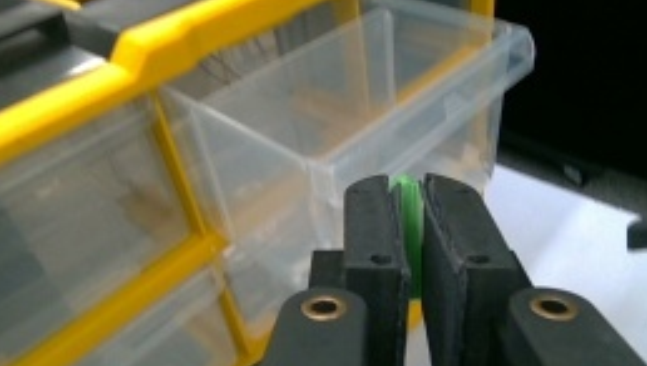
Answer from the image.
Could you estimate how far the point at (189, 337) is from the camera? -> 0.278 meters
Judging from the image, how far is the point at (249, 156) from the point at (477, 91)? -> 0.086 meters
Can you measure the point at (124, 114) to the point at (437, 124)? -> 0.113 meters
